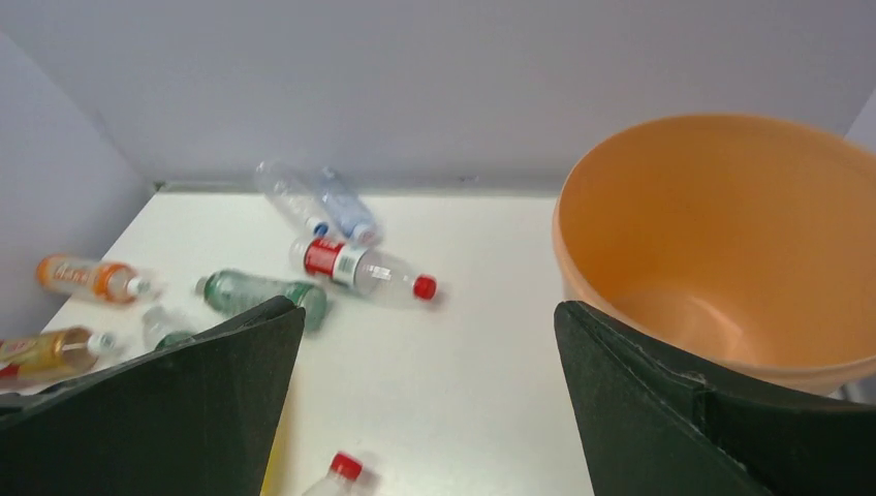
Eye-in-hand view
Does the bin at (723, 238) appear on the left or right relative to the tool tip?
Right
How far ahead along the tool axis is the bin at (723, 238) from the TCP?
21.6 centimeters
